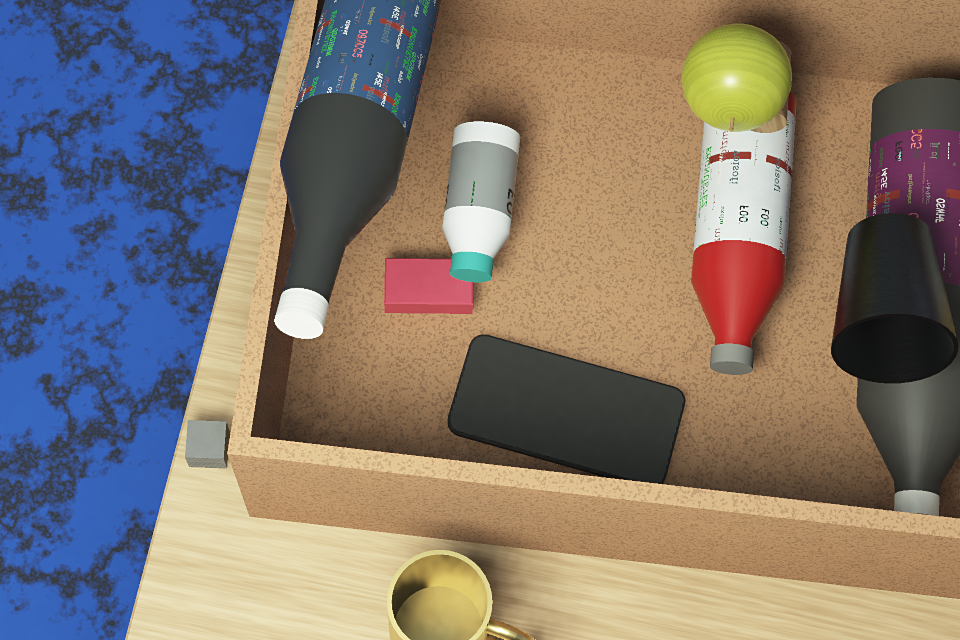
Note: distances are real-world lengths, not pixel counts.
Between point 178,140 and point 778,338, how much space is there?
1.234 meters

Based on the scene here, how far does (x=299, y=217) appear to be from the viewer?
4.084ft

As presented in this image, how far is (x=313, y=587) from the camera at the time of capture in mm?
1384

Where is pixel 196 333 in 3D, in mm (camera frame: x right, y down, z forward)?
(-343, 16, 2425)

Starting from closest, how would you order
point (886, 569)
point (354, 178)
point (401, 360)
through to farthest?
point (354, 178) < point (886, 569) < point (401, 360)

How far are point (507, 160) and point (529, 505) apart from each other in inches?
10.82

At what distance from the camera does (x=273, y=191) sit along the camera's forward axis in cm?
129.5

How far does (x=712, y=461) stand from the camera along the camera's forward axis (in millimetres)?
1418

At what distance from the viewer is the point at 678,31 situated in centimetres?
147.6

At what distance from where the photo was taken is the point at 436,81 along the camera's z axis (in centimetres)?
150.8

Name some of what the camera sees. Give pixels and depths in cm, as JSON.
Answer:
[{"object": "phone", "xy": [566, 411], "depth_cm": 141.9}, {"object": "bottle", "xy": [741, 235], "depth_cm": 140.3}]

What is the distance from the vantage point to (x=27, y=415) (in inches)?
93.92

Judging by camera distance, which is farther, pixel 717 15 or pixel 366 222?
pixel 717 15

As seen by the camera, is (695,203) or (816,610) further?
(695,203)

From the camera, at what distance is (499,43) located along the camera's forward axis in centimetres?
151.9

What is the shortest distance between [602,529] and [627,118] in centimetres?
34.4

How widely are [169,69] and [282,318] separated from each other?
1.388m

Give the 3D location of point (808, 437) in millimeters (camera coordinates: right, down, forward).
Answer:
(234, 84, 1426)
